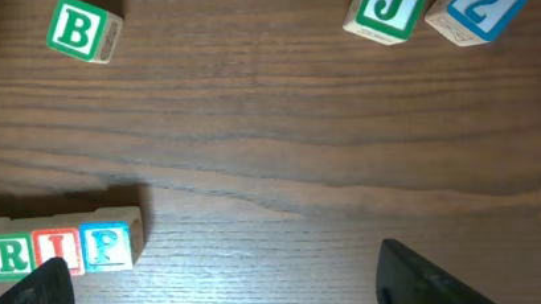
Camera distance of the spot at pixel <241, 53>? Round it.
Around 26 cm.

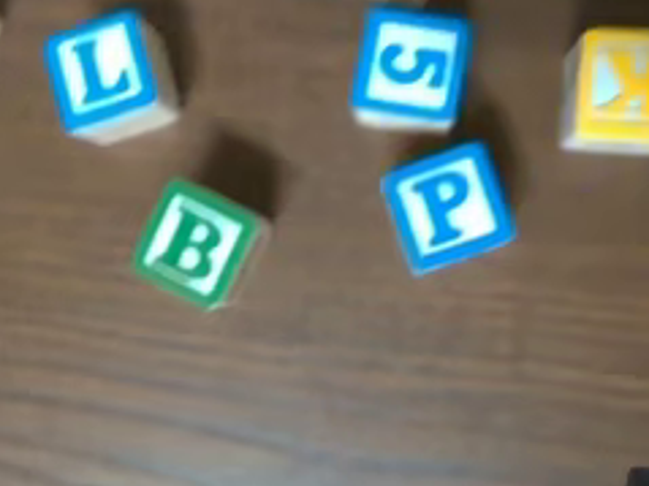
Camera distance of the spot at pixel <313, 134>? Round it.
Around 29 cm.

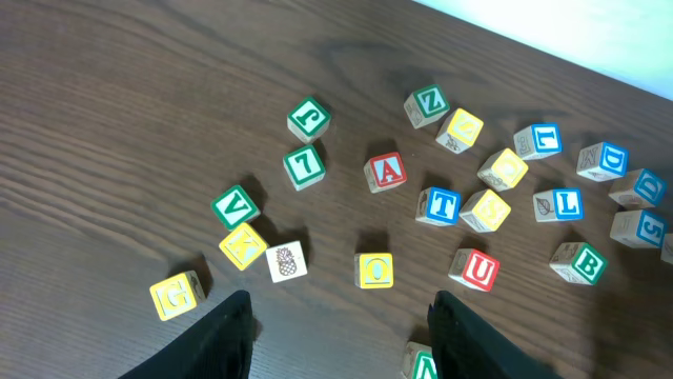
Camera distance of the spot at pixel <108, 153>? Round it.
Around 32 cm.

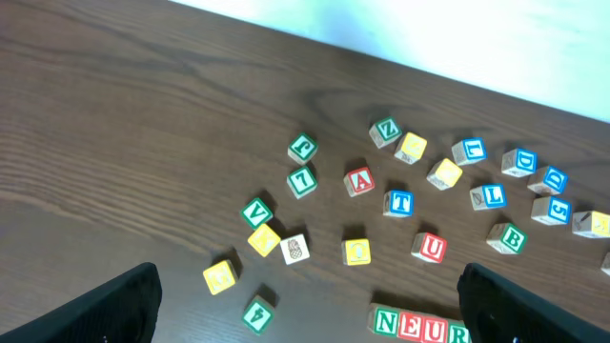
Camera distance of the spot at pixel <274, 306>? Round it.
Around 39 cm.

